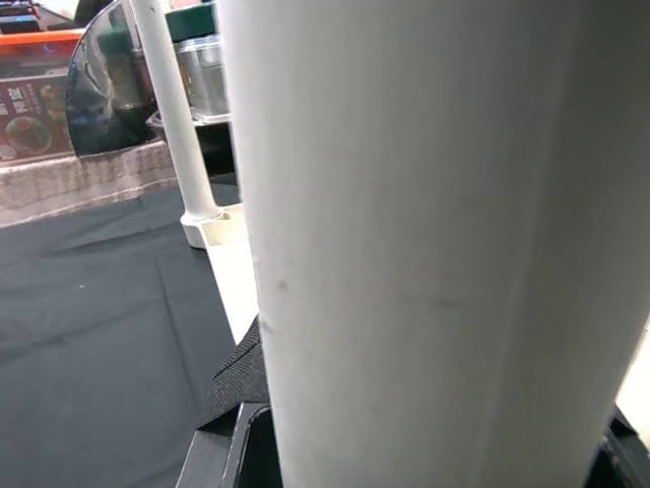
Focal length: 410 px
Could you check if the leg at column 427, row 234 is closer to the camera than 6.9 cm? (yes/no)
Yes.
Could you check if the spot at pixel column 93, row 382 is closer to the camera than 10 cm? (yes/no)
No.
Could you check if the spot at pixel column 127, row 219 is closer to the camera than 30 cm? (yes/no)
No.
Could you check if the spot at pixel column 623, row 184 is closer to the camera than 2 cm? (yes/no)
No.
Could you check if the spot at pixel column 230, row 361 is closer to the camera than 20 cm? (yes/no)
Yes.
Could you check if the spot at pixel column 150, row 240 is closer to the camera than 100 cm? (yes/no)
Yes.
